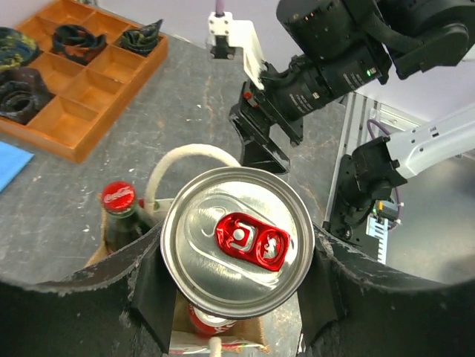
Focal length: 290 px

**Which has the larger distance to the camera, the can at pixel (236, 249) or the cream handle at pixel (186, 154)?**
the cream handle

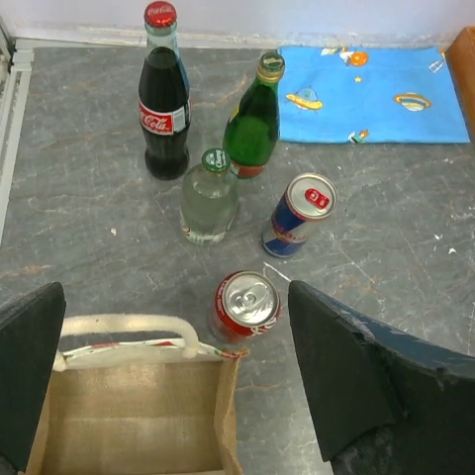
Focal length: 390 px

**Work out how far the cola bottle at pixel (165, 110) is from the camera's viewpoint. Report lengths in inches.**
15.9 inches

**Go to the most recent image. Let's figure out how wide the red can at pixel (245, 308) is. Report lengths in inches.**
2.5 inches

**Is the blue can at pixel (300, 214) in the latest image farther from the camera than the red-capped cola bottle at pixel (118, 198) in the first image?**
yep

